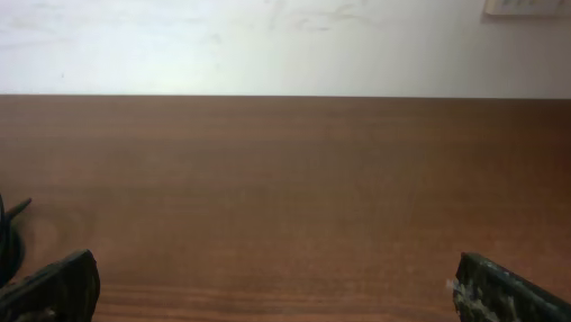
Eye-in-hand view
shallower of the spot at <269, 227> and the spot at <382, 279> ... The spot at <382, 279>
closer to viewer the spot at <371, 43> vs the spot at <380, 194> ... The spot at <380, 194>
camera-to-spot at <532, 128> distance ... 539 mm
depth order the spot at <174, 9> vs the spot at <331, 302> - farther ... The spot at <174, 9>
